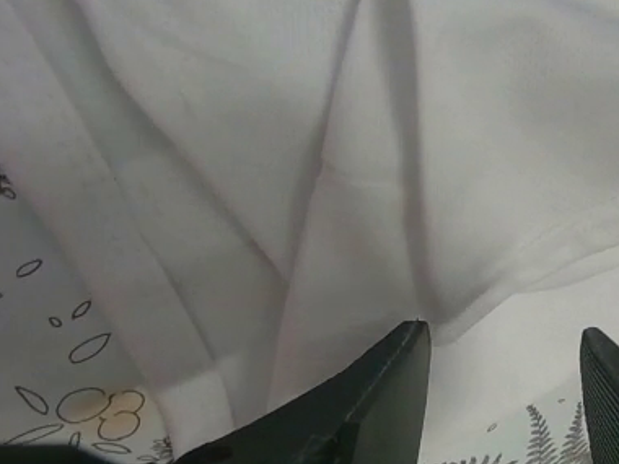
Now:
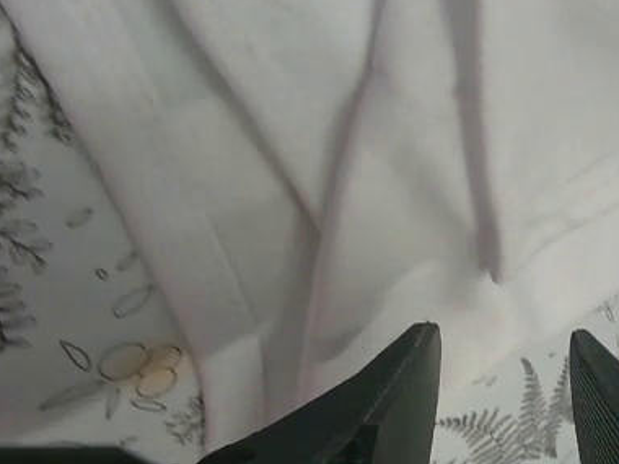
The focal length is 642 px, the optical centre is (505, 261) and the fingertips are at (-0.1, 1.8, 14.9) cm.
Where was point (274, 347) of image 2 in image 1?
[241, 394]
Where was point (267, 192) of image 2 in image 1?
[226, 245]
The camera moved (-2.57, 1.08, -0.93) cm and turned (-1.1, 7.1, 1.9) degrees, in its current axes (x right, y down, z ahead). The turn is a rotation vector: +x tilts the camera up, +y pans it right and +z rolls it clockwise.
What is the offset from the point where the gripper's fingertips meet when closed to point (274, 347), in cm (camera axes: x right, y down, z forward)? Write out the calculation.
Same point in image 1: (241, 394)
Lens distortion: small
Without the rotation = (241, 394) rotated by (1.1, -7.1, -1.9) degrees = (149, 399)
Parallax in x = 149 - 274 = -125 px
Pixels from centre = 149 - 505 = -356 px
Depth = (focal length × move right - pixels from centre × move ahead) / parallax = (642 × (-2.57) - (-356) × (-0.93)) / (-125) = (-1649.94 - 331.08) / (-125) = -1981.02 / (-125) = 15.8 cm
Right of the camera = (x - centre x) × depth / focal length = (274 - 505) × 15.8 / 642 = -5.7 cm
Down from the camera = (y - centre y) × depth / focal length = (347 - 261) × 15.8 / 642 = 2.1 cm
Offset = (right, down, depth) - fingertips = (-5.7, 2.1, 15.8) - (-0.1, 1.8, 14.9) = (-5.6, 0.3, 0.9) cm
Between the fingers? no
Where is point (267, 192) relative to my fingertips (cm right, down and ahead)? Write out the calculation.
Same point in image 1: (226, 245)
Lens distortion: small
Without the rotation = (226, 245) rotated by (1.1, -7.1, -1.9) degrees = (125, 242)
Parallax in x = 125 - 267 = -142 px
Pixels from centre = 125 - 505 = -380 px
Depth = (focal length × move right - pixels from centre × move ahead) / parallax = (642 × (-2.57) - (-380) × (-0.93)) / (-142) = (-1649.94 - 353.4) / (-142) = -2003.34 / (-142) = 14.1 cm
Right of the camera = (x - centre x) × depth / focal length = (267 - 505) × 14.1 / 642 = -5.2 cm
Down from the camera = (y - centre y) × depth / focal length = (192 - 261) × 14.1 / 642 = -1.5 cm
Offset = (right, down, depth) - fingertips = (-5.2, -1.5, 14.1) - (-0.1, 1.8, 14.9) = (-5.1, -3.3, -0.8) cm
Between the fingers? no
